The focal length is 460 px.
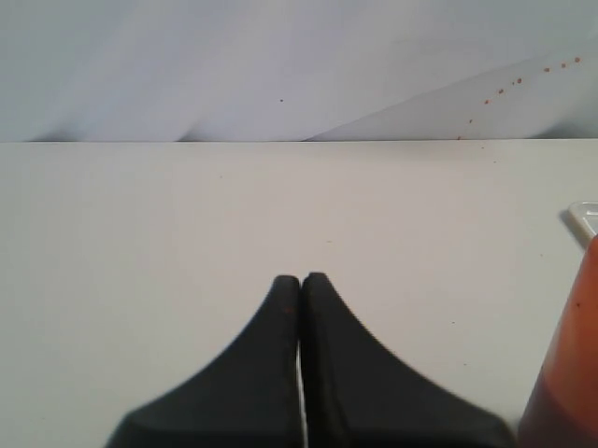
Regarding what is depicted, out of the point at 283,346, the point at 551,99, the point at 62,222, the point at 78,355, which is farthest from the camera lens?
the point at 551,99

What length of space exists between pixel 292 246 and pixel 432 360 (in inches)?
6.88

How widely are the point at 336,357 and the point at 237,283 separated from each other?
34.1 cm

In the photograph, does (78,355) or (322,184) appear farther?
(322,184)

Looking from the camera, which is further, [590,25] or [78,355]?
[590,25]

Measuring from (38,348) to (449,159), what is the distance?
1.793 feet

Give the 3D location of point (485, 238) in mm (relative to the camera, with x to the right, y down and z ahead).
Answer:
(199, 37, 490)

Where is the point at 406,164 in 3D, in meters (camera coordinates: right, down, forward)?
(0.153, -0.054, 0.642)

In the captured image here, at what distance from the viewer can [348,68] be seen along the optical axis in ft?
2.038

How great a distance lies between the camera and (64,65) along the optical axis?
1.884 ft

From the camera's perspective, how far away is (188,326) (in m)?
0.369

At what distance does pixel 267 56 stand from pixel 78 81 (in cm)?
24.3

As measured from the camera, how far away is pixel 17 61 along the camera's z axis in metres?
0.566

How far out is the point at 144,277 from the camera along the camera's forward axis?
1.375 feet

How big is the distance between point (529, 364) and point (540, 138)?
1.642ft

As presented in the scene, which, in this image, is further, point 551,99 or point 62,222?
point 551,99

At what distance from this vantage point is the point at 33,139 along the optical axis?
0.641 metres

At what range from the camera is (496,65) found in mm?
651

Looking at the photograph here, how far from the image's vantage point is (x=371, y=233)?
49.0 centimetres

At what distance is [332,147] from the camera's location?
2.238ft

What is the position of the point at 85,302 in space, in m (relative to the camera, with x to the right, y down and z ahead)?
(-0.177, 0.083, 0.389)

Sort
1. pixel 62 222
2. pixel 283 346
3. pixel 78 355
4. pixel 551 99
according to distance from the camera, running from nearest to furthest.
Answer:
pixel 283 346 < pixel 78 355 < pixel 62 222 < pixel 551 99

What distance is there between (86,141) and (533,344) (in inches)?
23.43
